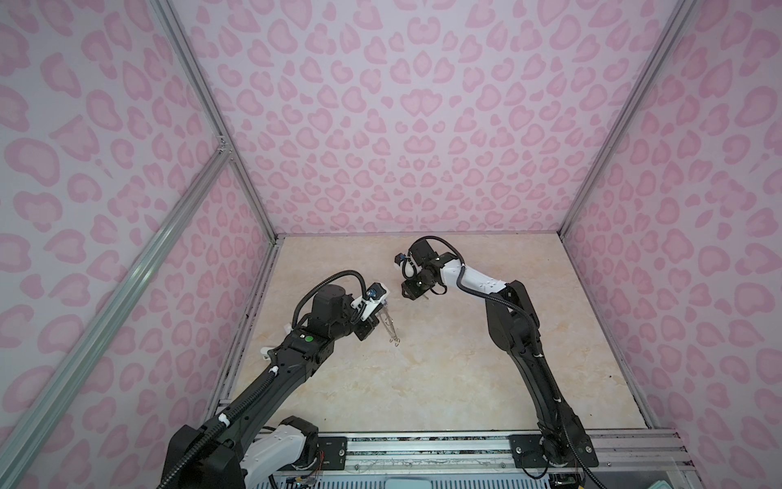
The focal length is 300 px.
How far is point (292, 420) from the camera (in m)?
0.67
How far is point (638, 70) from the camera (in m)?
0.82
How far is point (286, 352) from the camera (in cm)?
55.5
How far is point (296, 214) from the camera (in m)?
1.20
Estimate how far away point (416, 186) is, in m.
1.10
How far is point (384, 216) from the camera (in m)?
1.21
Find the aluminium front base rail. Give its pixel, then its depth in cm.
(394, 453), 76.3 cm
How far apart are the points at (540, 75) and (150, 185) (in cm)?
101.4
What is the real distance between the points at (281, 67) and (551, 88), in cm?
74.7
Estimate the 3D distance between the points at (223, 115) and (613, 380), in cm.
136.2
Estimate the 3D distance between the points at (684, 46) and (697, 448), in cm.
96.3
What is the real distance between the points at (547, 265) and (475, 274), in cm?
55.7
